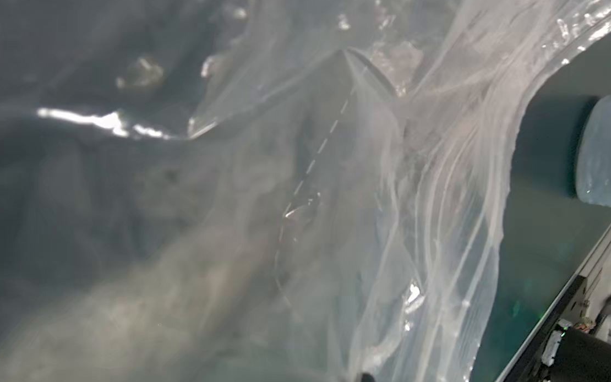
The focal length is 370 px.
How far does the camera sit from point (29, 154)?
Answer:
8.0 cm
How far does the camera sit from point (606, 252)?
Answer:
48.3 cm
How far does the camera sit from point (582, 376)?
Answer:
34.5 cm
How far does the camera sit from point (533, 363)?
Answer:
35.0 cm
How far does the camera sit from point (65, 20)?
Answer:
7.5 cm
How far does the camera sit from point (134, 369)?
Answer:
11.2 cm
